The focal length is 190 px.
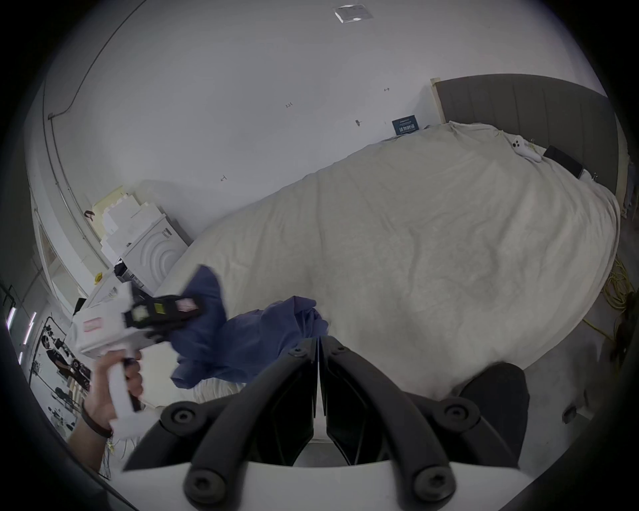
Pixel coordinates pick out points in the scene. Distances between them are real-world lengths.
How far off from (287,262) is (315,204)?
0.28 meters

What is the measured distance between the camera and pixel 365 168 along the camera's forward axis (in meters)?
0.72

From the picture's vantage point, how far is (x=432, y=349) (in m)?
0.19

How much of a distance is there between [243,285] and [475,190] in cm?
64.1

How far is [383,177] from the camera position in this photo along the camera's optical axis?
1.906ft

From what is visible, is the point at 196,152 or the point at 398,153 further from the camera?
the point at 196,152

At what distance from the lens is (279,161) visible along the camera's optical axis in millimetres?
1131

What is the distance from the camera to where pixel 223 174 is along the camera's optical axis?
1156mm

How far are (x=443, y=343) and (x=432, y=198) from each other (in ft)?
1.14

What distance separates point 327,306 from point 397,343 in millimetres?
133

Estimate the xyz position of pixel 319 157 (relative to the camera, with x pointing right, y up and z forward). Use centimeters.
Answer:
(0.2, 64.0, 112.6)

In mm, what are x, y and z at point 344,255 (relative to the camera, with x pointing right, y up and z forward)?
(52, 1, 390)

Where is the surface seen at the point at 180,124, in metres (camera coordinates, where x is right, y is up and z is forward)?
(-0.978, 0.928, 0.877)

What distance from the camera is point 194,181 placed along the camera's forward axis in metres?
1.16

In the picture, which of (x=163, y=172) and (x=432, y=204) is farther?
(x=163, y=172)

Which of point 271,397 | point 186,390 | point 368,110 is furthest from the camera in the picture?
point 368,110

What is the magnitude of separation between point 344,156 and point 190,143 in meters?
1.10

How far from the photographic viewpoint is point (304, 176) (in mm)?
1093

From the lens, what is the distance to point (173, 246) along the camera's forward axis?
1.20 metres

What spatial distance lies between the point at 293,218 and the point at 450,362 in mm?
593

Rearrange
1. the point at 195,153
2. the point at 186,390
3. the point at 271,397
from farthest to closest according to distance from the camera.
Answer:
the point at 195,153
the point at 186,390
the point at 271,397

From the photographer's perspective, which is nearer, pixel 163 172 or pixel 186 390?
pixel 186 390

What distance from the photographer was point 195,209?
1304mm
